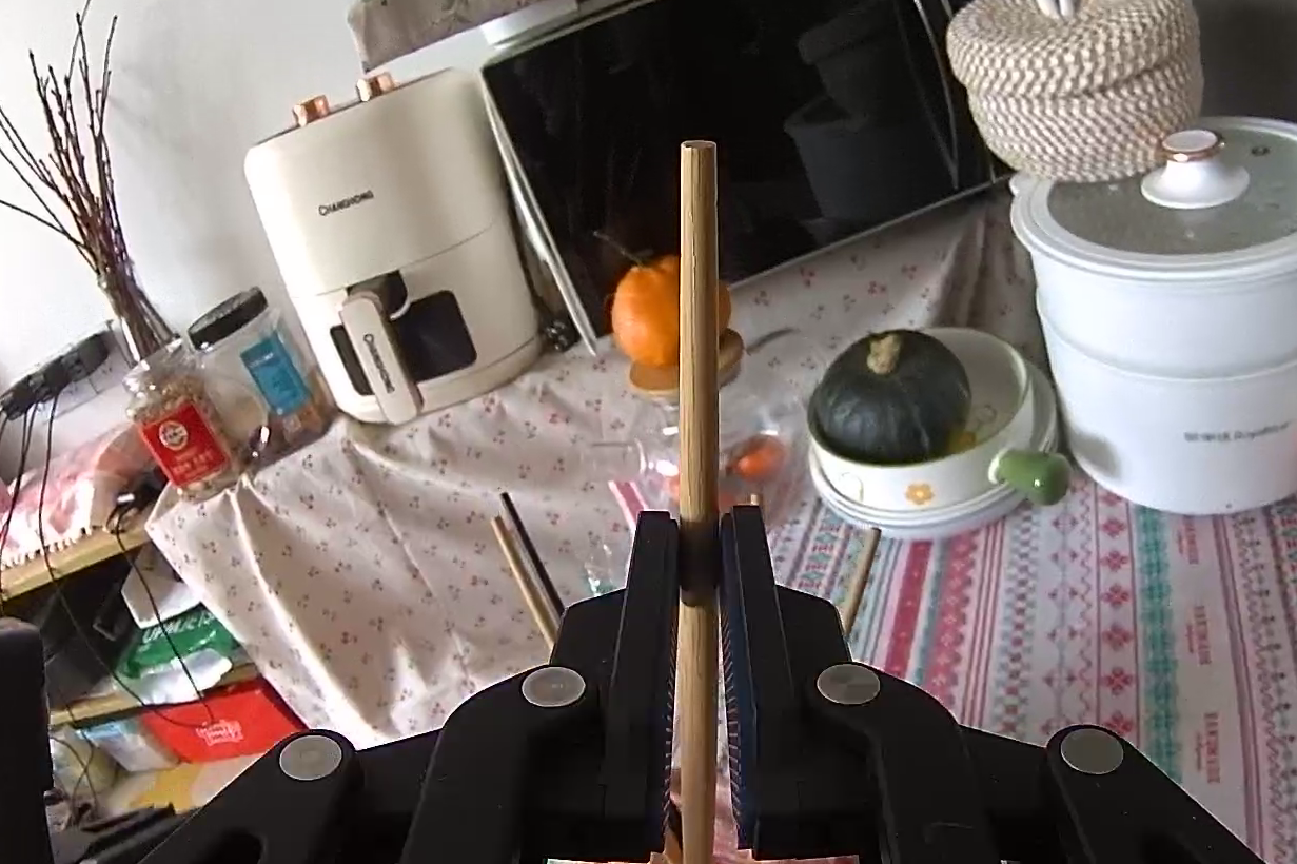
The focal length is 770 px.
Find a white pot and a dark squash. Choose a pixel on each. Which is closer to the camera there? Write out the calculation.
White pot: pixel (1190, 289), depth ~ 32.2 cm
Dark squash: pixel (897, 398), depth ~ 46.4 cm
Compare the depths: 32.2 < 46.4
Closer: white pot
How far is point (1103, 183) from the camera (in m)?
0.43
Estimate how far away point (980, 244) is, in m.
0.71
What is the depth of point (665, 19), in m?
0.56
